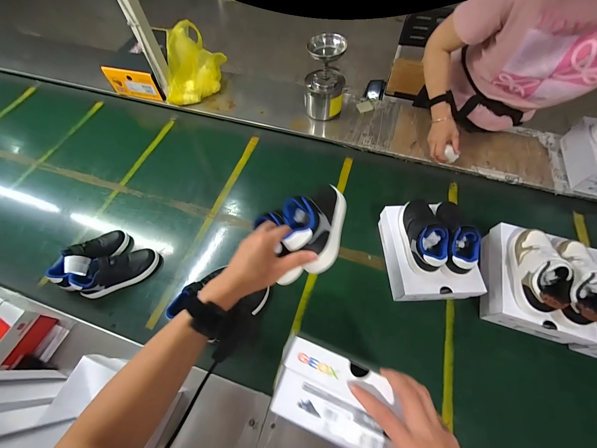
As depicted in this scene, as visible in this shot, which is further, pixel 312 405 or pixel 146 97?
pixel 146 97

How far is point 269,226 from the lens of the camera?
41.5 cm

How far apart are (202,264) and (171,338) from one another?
1.574 feet

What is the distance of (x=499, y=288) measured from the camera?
603 millimetres

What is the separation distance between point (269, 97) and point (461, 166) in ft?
2.464

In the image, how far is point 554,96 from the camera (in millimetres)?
642

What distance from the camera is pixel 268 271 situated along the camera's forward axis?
1.180 feet

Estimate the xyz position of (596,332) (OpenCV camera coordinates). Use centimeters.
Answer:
(62.7, 22.8, 54.8)

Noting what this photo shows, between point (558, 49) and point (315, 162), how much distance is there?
0.683 meters

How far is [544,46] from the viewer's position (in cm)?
57.1

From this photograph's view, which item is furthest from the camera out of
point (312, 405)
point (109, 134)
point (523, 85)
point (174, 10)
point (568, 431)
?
point (174, 10)

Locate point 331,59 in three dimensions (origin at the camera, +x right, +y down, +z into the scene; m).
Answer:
(0.102, -0.504, 0.800)

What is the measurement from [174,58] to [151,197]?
51.7cm

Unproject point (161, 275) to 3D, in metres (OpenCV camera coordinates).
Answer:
(-0.380, 0.145, 0.727)

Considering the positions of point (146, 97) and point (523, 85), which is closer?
point (523, 85)

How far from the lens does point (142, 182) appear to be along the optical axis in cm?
87.0

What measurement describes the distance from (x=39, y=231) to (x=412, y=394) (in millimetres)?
971

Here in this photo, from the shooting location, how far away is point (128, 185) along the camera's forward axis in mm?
843

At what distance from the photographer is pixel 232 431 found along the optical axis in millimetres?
543

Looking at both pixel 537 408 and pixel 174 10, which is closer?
pixel 537 408

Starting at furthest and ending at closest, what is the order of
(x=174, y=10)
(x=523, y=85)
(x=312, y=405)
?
1. (x=174, y=10)
2. (x=523, y=85)
3. (x=312, y=405)

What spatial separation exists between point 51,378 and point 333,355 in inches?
24.51

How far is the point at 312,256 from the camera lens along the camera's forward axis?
380mm
